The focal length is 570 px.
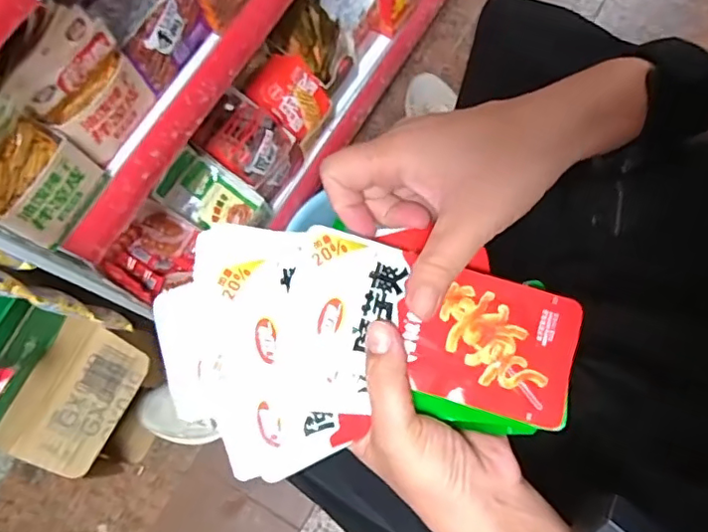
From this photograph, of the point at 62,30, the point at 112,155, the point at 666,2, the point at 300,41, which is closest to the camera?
the point at 62,30

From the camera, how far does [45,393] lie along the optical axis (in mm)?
788

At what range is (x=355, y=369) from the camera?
29.2 cm

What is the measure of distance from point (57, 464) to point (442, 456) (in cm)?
67.4

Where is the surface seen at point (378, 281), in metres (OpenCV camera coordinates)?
(0.013, 0.008, 0.296)

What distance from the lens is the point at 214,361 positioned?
301 mm

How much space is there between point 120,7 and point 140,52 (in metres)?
0.060

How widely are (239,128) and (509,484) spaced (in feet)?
2.146

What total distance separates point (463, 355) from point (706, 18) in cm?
112.1

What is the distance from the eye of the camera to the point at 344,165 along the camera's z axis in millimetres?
295

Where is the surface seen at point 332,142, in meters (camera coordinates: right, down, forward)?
(-0.035, -0.202, 0.945)

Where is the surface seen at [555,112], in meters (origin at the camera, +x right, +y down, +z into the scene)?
(0.097, -0.073, 0.269)

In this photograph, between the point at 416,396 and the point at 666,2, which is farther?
the point at 666,2

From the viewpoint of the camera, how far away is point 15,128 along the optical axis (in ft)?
1.617

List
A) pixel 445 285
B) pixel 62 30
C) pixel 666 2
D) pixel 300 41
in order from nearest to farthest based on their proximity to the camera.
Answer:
pixel 445 285
pixel 62 30
pixel 300 41
pixel 666 2

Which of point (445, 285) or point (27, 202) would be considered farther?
point (27, 202)

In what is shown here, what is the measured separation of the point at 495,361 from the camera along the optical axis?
29.3 centimetres

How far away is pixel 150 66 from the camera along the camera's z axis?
59.8 centimetres

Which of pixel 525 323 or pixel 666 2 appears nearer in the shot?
pixel 525 323

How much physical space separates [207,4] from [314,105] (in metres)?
0.285

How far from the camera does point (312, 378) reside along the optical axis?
29.4 centimetres

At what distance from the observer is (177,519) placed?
90.5cm

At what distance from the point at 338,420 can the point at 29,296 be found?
0.465 m
